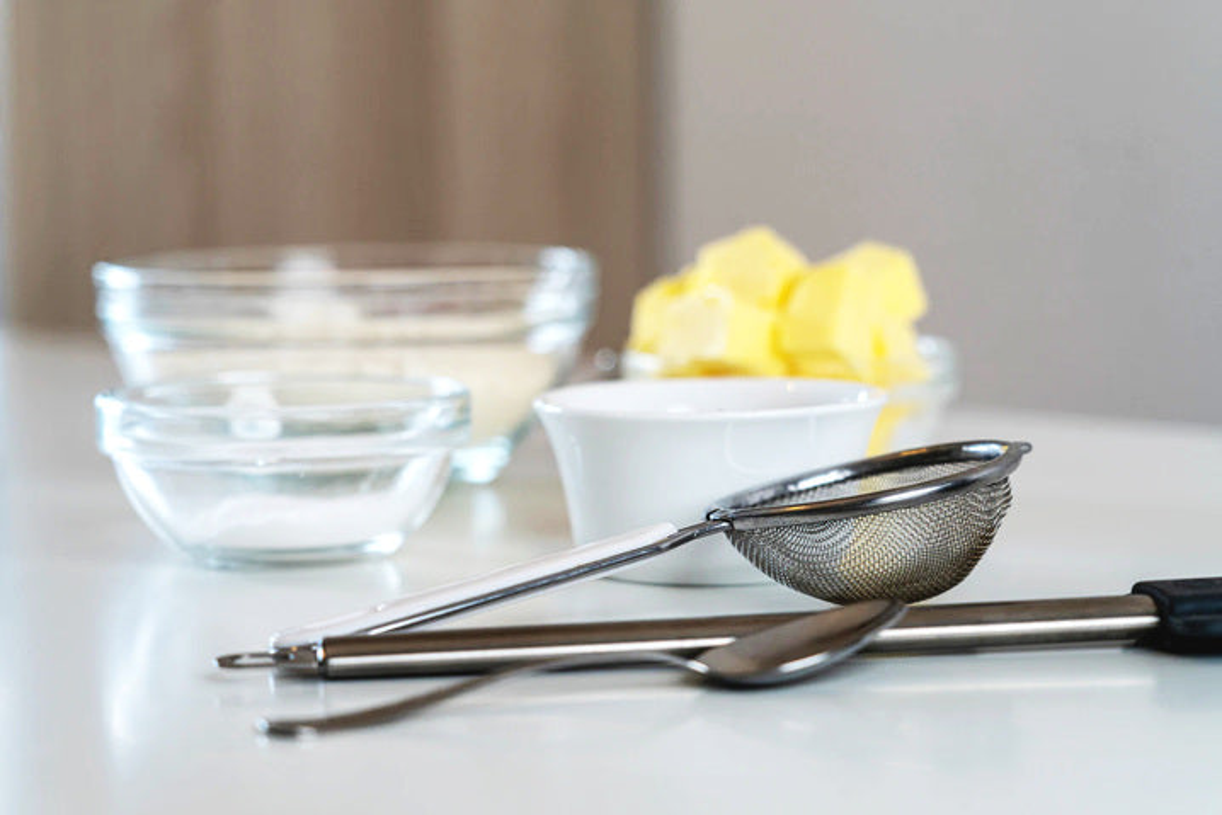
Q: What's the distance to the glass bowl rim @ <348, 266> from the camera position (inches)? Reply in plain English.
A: In camera coordinates, the glass bowl rim @ <348, 266> has a depth of 30.4 inches.
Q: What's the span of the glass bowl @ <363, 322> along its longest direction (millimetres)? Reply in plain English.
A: From one end to the other, the glass bowl @ <363, 322> is roughly 127 millimetres.
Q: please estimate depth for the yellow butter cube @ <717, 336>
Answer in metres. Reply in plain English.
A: The camera sees the yellow butter cube @ <717, 336> at a depth of 0.601 metres.
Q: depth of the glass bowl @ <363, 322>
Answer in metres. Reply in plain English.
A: The distance between the lens and the glass bowl @ <363, 322> is 0.620 metres.
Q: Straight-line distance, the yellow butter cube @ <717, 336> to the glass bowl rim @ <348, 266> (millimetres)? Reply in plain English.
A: The glass bowl rim @ <348, 266> lies at a distance from the yellow butter cube @ <717, 336> of about 205 millimetres.
